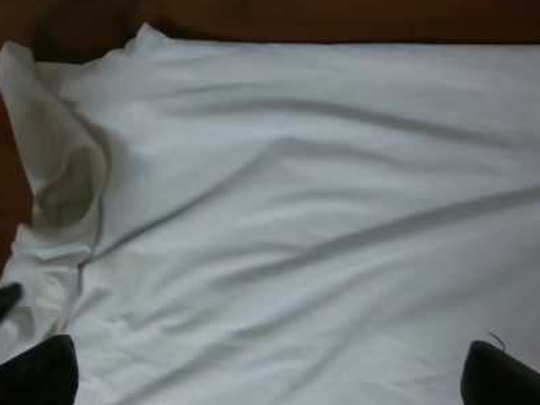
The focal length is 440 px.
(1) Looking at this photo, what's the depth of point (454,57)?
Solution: 27 cm
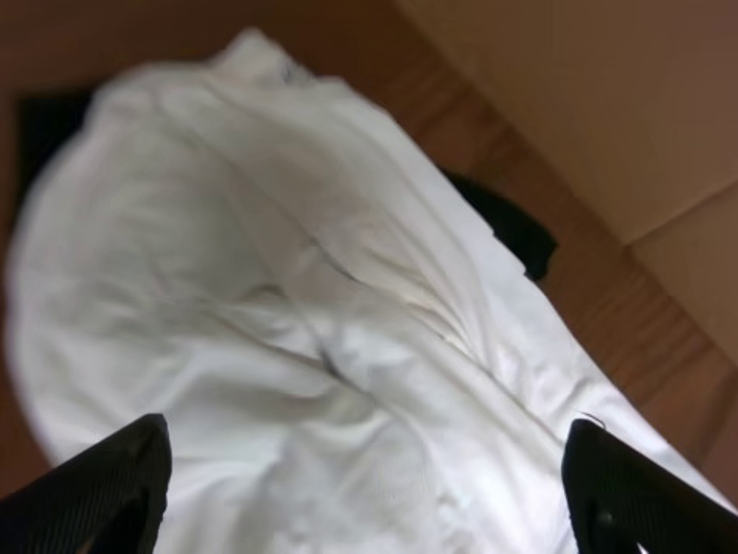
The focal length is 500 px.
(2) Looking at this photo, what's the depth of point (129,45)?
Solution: 28 cm
